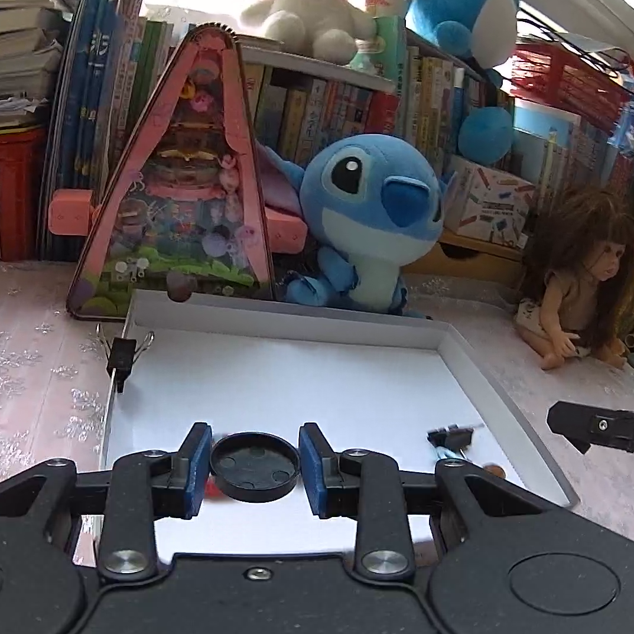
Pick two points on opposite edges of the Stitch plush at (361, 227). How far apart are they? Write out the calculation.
Physical span ≈ 15.9 cm
Edges: (349, 137), (372, 311)
Span in pixels = sqrt((372 - 349)^2 + (311 - 137)^2) = 176 px
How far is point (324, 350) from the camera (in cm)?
37.7
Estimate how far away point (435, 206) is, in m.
0.366
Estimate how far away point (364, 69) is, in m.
0.453
